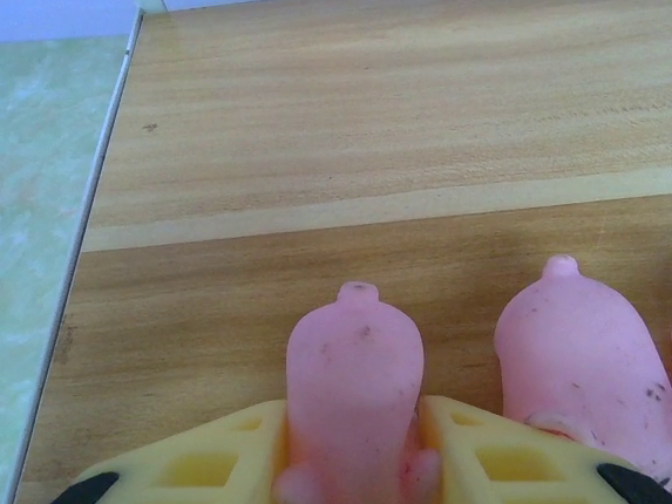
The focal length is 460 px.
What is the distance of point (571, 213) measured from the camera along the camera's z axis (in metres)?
0.12

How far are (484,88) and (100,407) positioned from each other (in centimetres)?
14.9

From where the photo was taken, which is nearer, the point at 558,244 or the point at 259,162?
the point at 558,244

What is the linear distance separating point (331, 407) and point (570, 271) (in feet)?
0.19

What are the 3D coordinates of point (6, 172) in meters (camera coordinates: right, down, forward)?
(-0.271, -0.065, 0.378)

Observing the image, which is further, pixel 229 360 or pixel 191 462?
pixel 229 360

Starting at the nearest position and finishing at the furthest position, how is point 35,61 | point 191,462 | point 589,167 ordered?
point 191,462 → point 589,167 → point 35,61

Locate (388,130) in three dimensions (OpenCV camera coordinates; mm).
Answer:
(17, -39, 147)

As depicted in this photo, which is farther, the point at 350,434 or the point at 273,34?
the point at 273,34

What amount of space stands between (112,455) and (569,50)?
0.19 metres

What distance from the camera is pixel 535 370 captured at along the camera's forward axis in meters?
0.09

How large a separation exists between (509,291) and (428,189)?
38mm

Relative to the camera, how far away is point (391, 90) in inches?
6.16

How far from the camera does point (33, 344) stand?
0.985 ft

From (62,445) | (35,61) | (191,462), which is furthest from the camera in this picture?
(35,61)

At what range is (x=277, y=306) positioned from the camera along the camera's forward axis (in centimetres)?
12.1

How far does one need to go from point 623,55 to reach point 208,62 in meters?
0.15

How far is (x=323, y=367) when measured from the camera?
0.08 metres

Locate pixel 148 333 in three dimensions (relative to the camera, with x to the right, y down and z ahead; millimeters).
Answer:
(-49, 21, 121)

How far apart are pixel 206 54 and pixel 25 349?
0.787ft

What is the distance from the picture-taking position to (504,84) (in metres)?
0.15

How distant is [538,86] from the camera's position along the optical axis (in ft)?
0.50

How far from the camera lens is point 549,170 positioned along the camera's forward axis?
0.438 ft
